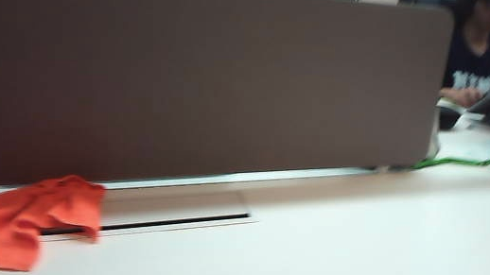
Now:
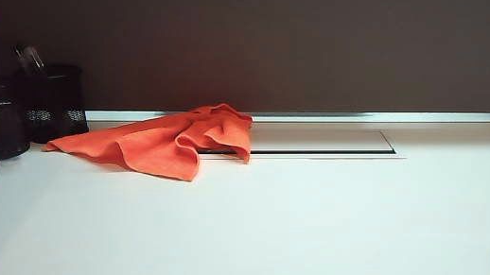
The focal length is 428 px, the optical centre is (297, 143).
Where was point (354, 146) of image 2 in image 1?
[211, 211]
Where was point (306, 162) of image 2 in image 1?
[159, 234]
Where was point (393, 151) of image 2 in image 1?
[247, 215]
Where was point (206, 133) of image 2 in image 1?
[49, 212]
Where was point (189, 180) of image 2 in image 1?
[26, 269]
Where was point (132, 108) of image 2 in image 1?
out of view
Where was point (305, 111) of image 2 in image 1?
[164, 176]
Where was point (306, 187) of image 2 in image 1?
[156, 265]
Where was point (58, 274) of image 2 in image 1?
out of view
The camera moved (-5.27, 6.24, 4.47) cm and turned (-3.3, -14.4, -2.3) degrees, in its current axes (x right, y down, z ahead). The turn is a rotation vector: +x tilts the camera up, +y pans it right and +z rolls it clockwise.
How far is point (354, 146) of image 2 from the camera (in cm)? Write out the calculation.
In image 1: (211, 211)
Lens distortion: small
Corrected for the turn = (211, 211) rotated by (3.3, 14.4, 2.3) degrees = (318, 184)
Parallax in y = 184 - 146 = 38 px
Pixels from centre = 184 - 143 = 41 px
Depth = (focal length × move down - pixels from centre × move ahead) / parallax = (428 × 6.24 - 41 × 4.47) / 38 = (2670.72 - 183.27) / 38 = 2487.45 / 38 = 65.5 cm
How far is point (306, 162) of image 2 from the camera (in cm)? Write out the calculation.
In image 1: (159, 234)
Lens distortion: small
Corrected for the turn = (159, 234) rotated by (3.3, 14.4, 2.3) degrees = (269, 202)
Parallax in y = 202 - 162 = 40 px
Pixels from centre = 202 - 143 = 59 px
Depth = (focal length × move down - pixels from centre × move ahead) / parallax = (428 × 6.24 - 59 × 4.47) / 40 = (2670.72 - 263.73) / 40 = 2406.99 / 40 = 60.2 cm
